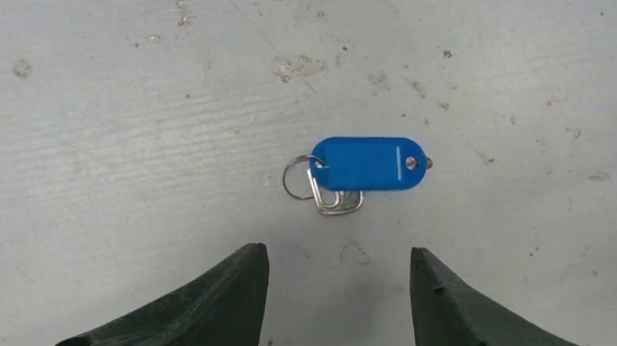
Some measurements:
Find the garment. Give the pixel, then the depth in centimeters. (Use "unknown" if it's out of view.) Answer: unknown
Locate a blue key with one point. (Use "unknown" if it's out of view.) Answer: (370, 164)
